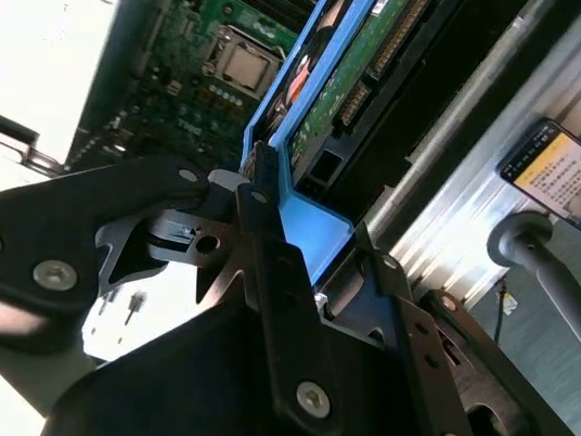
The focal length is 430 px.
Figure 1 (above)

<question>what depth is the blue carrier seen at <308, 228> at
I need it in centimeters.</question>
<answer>13.5</answer>
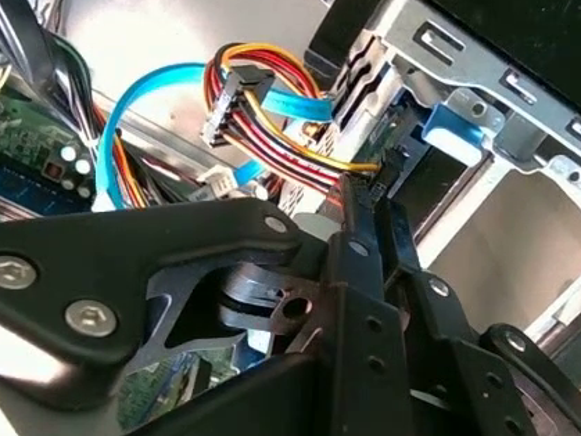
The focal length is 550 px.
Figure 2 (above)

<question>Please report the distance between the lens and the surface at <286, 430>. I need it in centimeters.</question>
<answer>7.3</answer>
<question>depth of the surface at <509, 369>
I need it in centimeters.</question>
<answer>10.4</answer>
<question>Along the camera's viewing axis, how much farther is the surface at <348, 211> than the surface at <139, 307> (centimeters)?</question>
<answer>6.1</answer>
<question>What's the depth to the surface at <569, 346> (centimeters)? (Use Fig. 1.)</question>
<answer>184.6</answer>
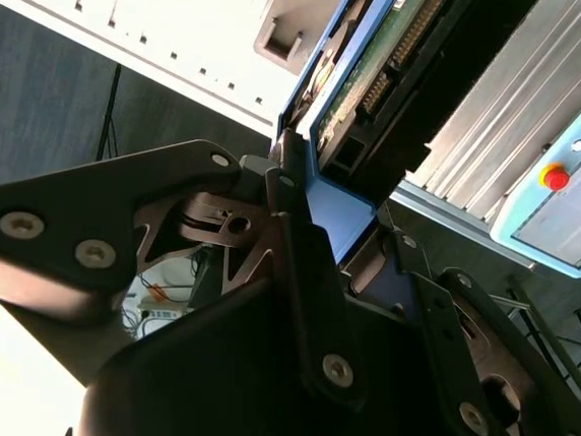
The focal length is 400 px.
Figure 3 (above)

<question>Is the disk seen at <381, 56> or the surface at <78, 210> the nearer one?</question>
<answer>surface at <78, 210></answer>
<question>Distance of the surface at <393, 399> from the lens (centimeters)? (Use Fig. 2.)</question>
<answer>7.6</answer>
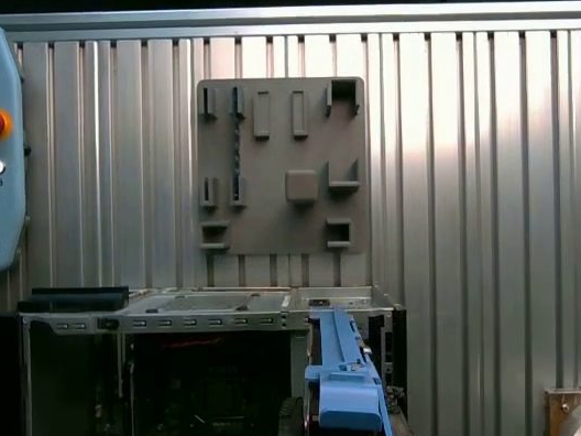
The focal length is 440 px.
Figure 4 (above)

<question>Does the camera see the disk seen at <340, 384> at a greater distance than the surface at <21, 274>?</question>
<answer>No</answer>
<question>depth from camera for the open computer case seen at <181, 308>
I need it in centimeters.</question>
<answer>40.5</answer>
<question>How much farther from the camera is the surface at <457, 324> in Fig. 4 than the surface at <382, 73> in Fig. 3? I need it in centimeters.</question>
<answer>41.2</answer>
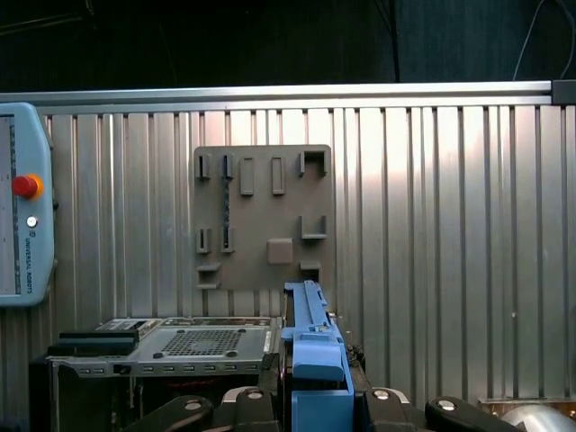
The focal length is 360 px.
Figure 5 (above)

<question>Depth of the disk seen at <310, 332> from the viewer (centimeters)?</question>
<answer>14.6</answer>
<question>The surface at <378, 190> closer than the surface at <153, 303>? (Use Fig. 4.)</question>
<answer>No</answer>
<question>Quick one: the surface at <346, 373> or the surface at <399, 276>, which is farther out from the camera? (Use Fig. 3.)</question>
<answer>surface at <399, 276></answer>
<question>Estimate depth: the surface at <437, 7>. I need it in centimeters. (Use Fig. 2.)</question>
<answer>12.5</answer>
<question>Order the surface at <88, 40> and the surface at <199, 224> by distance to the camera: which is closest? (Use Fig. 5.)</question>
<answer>surface at <199, 224></answer>
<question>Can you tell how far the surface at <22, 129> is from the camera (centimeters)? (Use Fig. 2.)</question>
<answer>30.7</answer>
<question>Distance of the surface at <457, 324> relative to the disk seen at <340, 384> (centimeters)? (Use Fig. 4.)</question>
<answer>44.9</answer>
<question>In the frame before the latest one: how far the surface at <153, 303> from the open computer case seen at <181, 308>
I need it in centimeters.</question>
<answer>5.0</answer>
